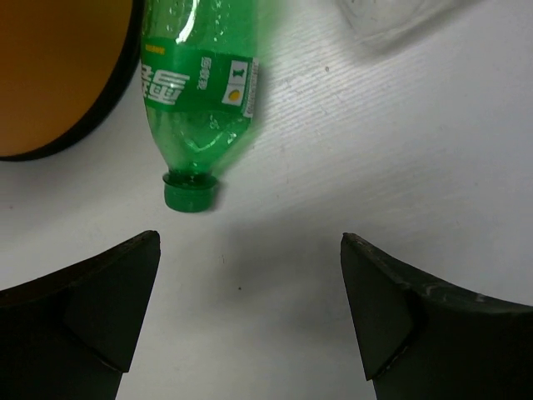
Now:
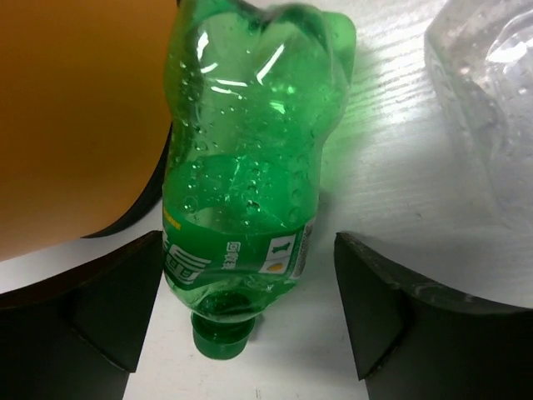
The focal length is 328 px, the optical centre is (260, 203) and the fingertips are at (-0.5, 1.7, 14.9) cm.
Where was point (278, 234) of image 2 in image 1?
[236, 57]
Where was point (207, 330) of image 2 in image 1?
[177, 180]
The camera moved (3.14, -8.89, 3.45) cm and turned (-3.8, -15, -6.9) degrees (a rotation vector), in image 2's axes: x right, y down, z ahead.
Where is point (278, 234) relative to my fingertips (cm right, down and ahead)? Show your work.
In image 1: (236, 57)
Lens distortion: small
With the camera's turn undone = (236, 57) rotated by (3.8, 15, 6.9) degrees = (343, 30)
Shift in y = 30 - 234 = -204 px
Pixels from centre = 30 - 203 = -173 px
Depth = (focal length * move down - pixels from centre * move ahead) / shift = (328 * (-8.89) - (-173) * 3.45) / (-204) = (-2915.92 - (-596.85)) / (-204) = -2319.07 / (-204) = 11.4 cm
Right of the camera = (x - centre x) * depth / focal length = (278 - 260) * 11.4 / 328 = 0.6 cm
Down from the camera = (y - centre y) * depth / focal length = (234 - 203) * 11.4 / 328 = 1.1 cm
Offset = (right, down, depth) - fingertips = (0.6, 1.1, 11.4) - (-0.5, 1.7, 14.9) = (1.1, -0.6, -3.5) cm
Would the fingertips close on that exact spot? no
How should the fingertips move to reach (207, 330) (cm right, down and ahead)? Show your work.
In image 1: (177, 180)
Lens distortion: small
With the camera's turn undone = (177, 180) rotated by (3.8, 15, 6.9) degrees = (269, 154)
Shift in y = 154 - 330 = -176 px
Pixels from centre = 154 - 203 = -49 px
Depth = (focal length * move down - pixels from centre * move ahead) / shift = (328 * (-8.89) - (-49) * 3.45) / (-176) = (-2915.92 - (-169.05)) / (-176) = -2746.87 / (-176) = 15.6 cm
Right of the camera = (x - centre x) * depth / focal length = (207 - 260) * 15.6 / 328 = -2.5 cm
Down from the camera = (y - centre y) * depth / focal length = (330 - 203) * 15.6 / 328 = 6.0 cm
Offset = (right, down, depth) - fingertips = (-2.5, 6.0, 15.6) - (-0.5, 1.7, 14.9) = (-2.0, 4.3, 0.7) cm
Would the fingertips close on that exact spot? no
